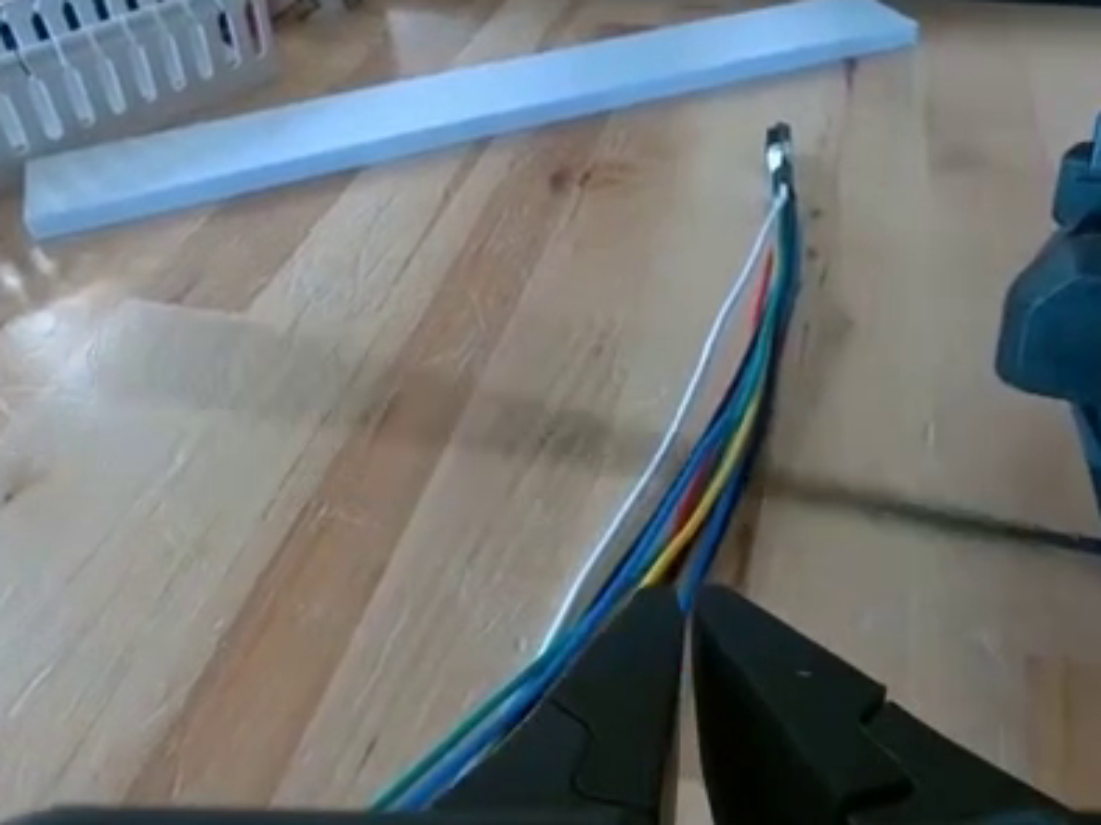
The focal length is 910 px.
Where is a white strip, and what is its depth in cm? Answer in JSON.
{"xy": [107, 185], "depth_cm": 34.4}
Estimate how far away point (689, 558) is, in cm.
22.1
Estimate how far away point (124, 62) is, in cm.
37.2
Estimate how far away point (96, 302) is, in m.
0.30
